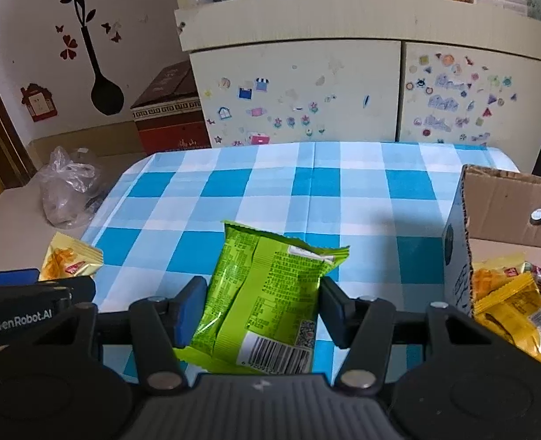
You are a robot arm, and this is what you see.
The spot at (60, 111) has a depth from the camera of 970 mm.
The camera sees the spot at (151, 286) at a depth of 297 mm.
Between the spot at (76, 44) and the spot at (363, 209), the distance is 1003 mm.
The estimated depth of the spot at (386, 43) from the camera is 333 mm.
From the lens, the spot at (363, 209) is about 338 mm away.
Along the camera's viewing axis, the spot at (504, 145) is 397 mm out.
